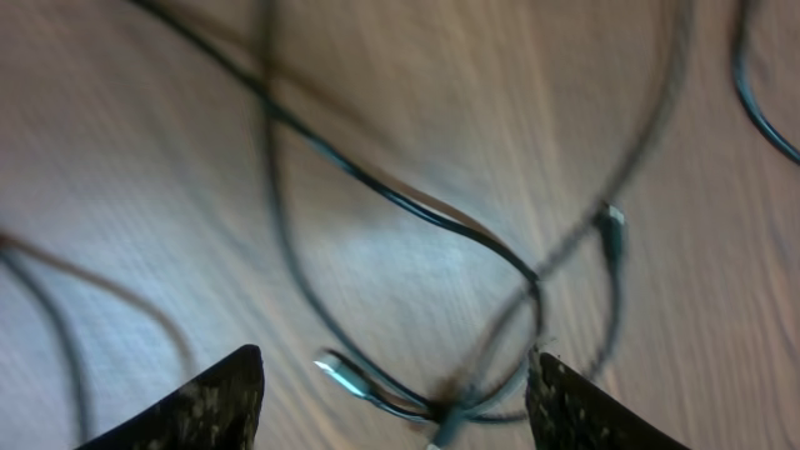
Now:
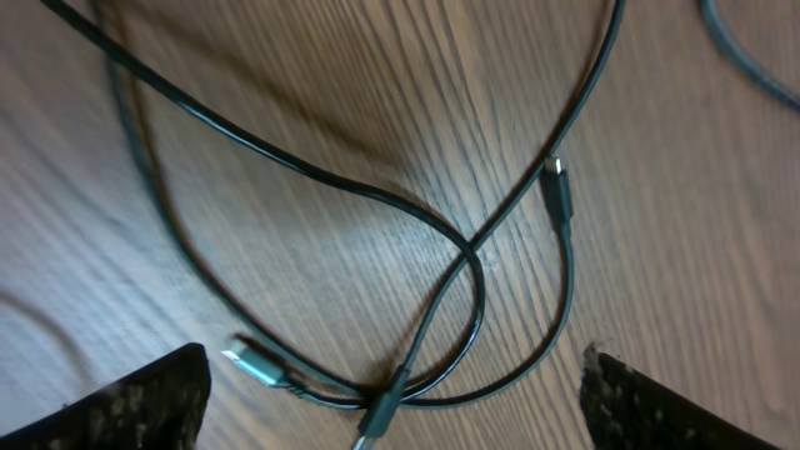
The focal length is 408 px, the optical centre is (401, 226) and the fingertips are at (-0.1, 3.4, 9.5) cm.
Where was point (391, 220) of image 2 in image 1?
[470, 253]
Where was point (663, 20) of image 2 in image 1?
[705, 96]
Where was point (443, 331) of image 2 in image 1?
[505, 354]
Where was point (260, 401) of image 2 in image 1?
[340, 410]
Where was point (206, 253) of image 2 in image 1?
[312, 275]
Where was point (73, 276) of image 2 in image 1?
[200, 290]
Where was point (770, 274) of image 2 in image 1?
[792, 316]
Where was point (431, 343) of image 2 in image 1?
[495, 364]
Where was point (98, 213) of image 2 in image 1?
[228, 237]
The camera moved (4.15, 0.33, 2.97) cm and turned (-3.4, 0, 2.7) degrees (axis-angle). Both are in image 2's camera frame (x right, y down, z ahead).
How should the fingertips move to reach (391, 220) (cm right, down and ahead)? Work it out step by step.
Match in image 1: (470, 253)
Lens distortion: small
With the camera's turn undone = (470, 253) rotated by (3.4, 0, -2.7) degrees = (470, 225)
Parallax in x = 470 − 391 = 79 px
Pixels from centre = 470 − 401 = 69 px
Depth = (focal length × move right − pixels from centre × move ahead) ÷ parallax = (408 × 4.15 − 69 × 2.97) ÷ 79 = (1693.2 − 204.93) ÷ 79 = 1488.27 ÷ 79 = 18.8 cm
Right of the camera = (x − centre x) × depth ÷ focal length = (391 − 401) × 18.8 ÷ 408 = -0.5 cm
Down from the camera = (y − centre y) × depth ÷ focal length = (220 − 226) × 18.8 ÷ 408 = -0.3 cm
Offset = (right, down, depth) − fingertips = (-0.5, -0.3, 18.8) − (-0.1, 3.4, 9.5) = (-0.4, -3.7, 9.3) cm
If I closed now, would that point be between the fingertips? no
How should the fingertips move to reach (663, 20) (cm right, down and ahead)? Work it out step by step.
Match in image 1: (705, 96)
Lens distortion: small
With the camera's turn undone = (705, 96) rotated by (3.4, 0, -2.7) degrees = (705, 54)
Parallax in x = 705 − 663 = 42 px
Pixels from centre = 705 − 401 = 304 px
Depth = (focal length × move right − pixels from centre × move ahead) ÷ parallax = (408 × 4.15 − 304 × 2.97) ÷ 42 = (1693.2 − 902.88) ÷ 42 = 790.32 ÷ 42 = 18.8 cm
Right of the camera ≈ 12.3 cm
Down from the camera ≈ -9.7 cm
Offset = (right, down, depth) − fingertips = (12.3, -9.7, 18.8) − (-0.1, 3.4, 9.5) = (12.4, -13.1, 9.3) cm
If I closed now, would that point be between the fingertips? no
